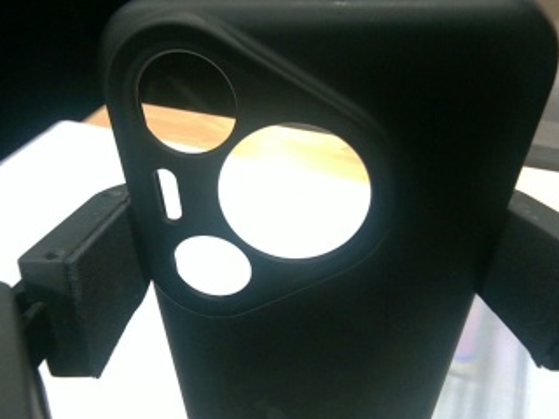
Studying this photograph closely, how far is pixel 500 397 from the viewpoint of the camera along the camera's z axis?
250 millimetres

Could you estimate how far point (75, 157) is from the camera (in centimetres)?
54.0

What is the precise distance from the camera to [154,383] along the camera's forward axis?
0.965 ft

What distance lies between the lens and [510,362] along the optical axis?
0.264 meters

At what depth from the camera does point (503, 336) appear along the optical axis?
0.277 metres

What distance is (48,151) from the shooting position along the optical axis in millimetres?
569

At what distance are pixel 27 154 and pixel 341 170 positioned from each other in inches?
18.63

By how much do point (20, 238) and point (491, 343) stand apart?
0.491 m

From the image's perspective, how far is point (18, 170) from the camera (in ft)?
1.778

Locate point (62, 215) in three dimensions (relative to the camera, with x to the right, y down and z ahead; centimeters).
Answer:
(-26.4, 0.7, 45.5)

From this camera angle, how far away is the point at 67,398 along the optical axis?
0.296 metres

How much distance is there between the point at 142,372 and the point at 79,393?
0.052m

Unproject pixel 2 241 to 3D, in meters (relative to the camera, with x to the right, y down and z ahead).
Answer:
(-0.325, 0.038, 0.439)

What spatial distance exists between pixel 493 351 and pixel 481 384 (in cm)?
2.7

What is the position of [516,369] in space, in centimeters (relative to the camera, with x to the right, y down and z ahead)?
(16.3, 11.0, 26.0)

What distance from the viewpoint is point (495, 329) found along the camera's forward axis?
281 millimetres
